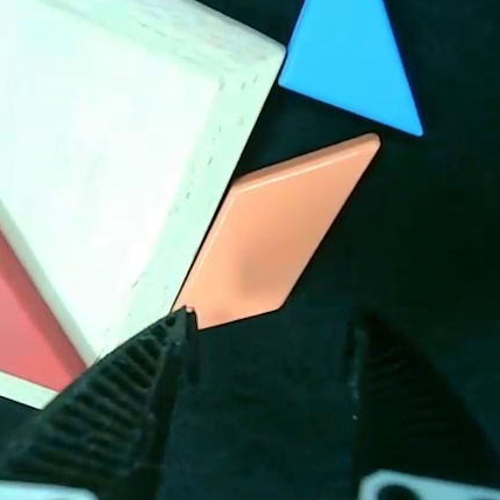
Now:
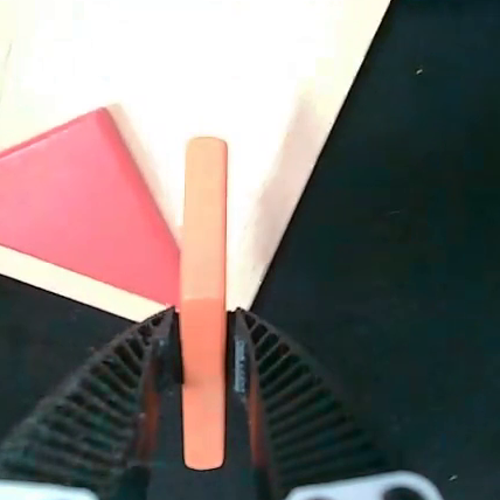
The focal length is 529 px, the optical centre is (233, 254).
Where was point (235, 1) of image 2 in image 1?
[108, 87]
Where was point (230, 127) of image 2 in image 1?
[112, 214]
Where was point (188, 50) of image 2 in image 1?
[60, 134]
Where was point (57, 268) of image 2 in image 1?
out of view
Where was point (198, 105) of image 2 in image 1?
[74, 190]
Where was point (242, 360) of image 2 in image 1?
hidden
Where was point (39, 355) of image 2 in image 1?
out of view
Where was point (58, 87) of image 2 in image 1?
out of view
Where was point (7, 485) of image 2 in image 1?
on the gripper
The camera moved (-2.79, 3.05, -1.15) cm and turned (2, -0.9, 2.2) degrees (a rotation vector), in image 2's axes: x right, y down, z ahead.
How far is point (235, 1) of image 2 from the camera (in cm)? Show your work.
Same point in image 1: (108, 87)
Lens distortion: small
Corrected for the turn = (108, 87) rotated by (-2, 0.9, -2.2) degrees = (112, 112)
Shift in x = 112 − 235 = -123 px
Pixels from centre = 112 − 233 = -121 px
Depth = (focal length × move right − pixels from centre × move ahead) / shift = (529 × (-2.79) − (-121) × (-1.15)) / (-123) = (-1475.91 − 139.15) / (-123) = -1615.06 / (-123) = 13.1 cm
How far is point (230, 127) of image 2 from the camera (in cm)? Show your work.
Same point in image 1: (112, 214)
Lens distortion: small
Corrected for the turn = (112, 214) rotated by (-2, 0.9, -2.2) degrees = (120, 237)
Shift in x = 120 − 230 = -110 px
Pixels from centre = 120 − 233 = -113 px
Depth = (focal length × move right − pixels from centre × move ahead) / shift = (529 × (-2.79) − (-113) × (-1.15)) / (-110) = (-1475.91 − 129.95) / (-110) = -1605.86 / (-110) = 14.6 cm
